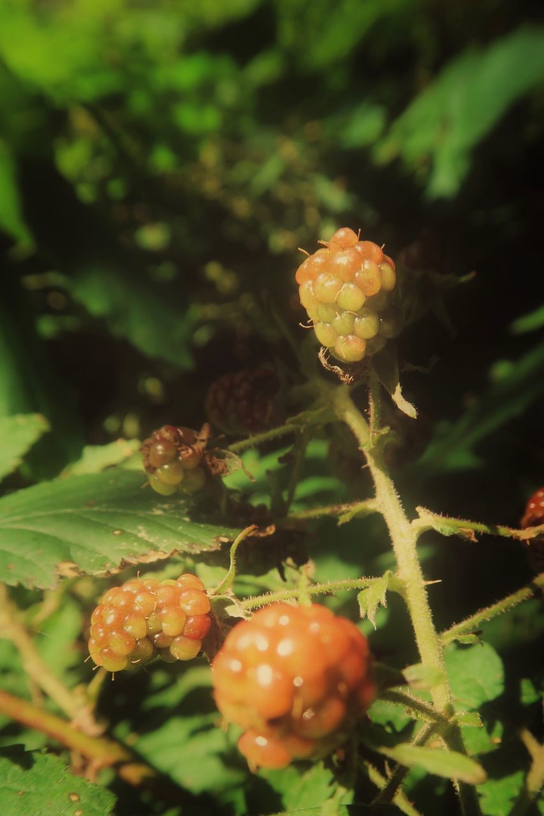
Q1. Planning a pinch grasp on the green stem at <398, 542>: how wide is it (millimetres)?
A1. 3

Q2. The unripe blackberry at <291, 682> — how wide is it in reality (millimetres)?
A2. 16

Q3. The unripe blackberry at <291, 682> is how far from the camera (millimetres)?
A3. 89

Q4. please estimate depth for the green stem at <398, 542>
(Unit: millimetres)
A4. 119

